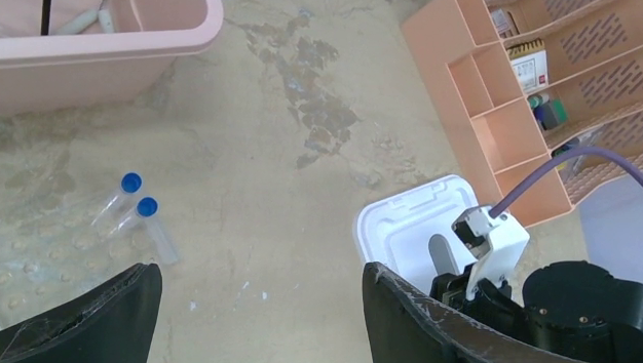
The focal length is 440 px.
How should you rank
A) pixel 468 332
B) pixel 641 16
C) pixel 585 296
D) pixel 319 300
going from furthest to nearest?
pixel 641 16, pixel 319 300, pixel 585 296, pixel 468 332

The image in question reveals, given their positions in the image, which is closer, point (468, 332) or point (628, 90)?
point (468, 332)

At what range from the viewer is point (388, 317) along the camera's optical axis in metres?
0.114

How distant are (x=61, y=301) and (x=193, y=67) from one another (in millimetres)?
247

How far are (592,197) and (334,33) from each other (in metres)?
0.554

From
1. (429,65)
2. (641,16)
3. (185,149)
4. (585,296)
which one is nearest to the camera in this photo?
(585,296)

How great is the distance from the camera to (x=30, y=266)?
1.015 ft

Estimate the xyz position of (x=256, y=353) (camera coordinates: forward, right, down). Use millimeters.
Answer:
(397, -61, 158)

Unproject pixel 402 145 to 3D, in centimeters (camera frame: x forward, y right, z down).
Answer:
(58.0, 10.1, -4.6)

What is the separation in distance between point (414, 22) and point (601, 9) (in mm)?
332

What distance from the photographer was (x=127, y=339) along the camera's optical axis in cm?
11.0

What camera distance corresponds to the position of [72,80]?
29.0 cm

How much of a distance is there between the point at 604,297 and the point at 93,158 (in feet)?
1.262

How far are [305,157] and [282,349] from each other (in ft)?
0.659

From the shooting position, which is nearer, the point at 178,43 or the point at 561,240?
the point at 178,43

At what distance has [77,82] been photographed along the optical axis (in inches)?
11.69

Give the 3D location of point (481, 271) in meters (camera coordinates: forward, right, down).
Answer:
(0.384, 0.134, 0.077)

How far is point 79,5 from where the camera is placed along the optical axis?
378 millimetres

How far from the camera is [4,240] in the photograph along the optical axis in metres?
0.304

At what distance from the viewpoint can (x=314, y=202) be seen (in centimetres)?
47.7

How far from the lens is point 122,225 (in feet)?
1.168

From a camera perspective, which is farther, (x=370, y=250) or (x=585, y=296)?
(x=370, y=250)

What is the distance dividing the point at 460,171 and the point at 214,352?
0.420 meters
